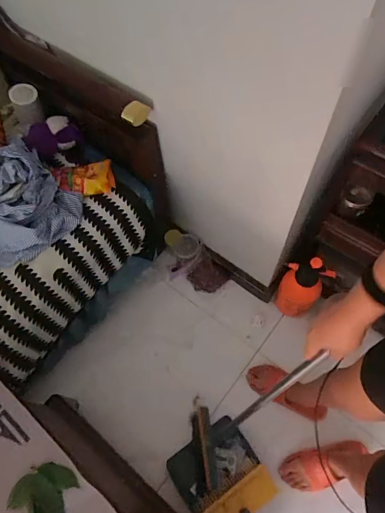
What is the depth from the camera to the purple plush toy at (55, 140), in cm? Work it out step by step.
Opposite edges: (28, 148), (74, 124)
Actual span across the line of sight ≈ 15.9 cm
Span in pixels = √((74 − 28)² + (148 − 124)²) = 52 px
Focal length ≈ 350 px
Distance = focal length × actual span / span in pixels = 350 × 15.9 / 52 = 107.0 cm
